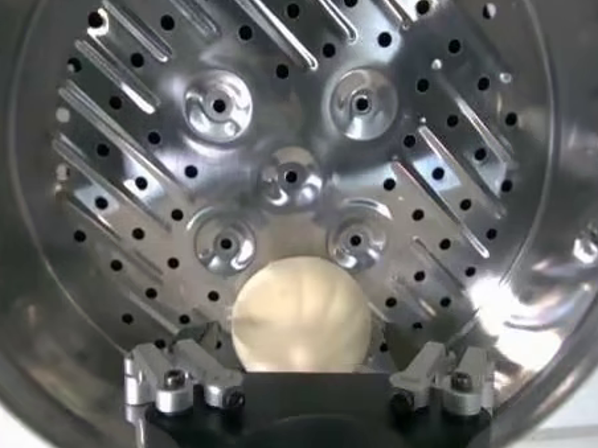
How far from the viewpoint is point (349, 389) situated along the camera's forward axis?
157mm

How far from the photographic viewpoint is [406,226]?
0.812ft

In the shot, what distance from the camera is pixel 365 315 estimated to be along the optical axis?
254mm

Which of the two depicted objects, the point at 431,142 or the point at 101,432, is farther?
the point at 431,142

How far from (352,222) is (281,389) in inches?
4.44

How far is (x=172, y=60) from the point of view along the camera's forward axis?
0.695 ft

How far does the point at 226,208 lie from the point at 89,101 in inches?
3.42

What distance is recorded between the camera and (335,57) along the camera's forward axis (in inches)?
8.57

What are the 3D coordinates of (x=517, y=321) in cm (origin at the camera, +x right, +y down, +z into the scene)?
(11.4, 5.1, 23.2)

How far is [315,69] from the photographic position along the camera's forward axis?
0.718 feet

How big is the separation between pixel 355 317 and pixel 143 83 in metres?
0.167

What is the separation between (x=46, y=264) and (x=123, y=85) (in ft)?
0.342

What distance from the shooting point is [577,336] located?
0.658 ft

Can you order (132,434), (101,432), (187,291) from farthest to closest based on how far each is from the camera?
(187,291), (132,434), (101,432)

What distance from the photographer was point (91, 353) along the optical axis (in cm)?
22.9

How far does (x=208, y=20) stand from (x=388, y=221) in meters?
0.138

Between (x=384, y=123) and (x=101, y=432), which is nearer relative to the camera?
(x=101, y=432)

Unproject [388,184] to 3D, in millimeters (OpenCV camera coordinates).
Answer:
(48, -21, 241)

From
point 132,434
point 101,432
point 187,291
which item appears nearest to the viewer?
point 101,432

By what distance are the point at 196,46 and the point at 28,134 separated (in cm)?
9.4

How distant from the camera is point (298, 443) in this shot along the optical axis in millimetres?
127

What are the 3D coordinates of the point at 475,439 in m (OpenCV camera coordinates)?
(0.055, 0.067, 0.136)
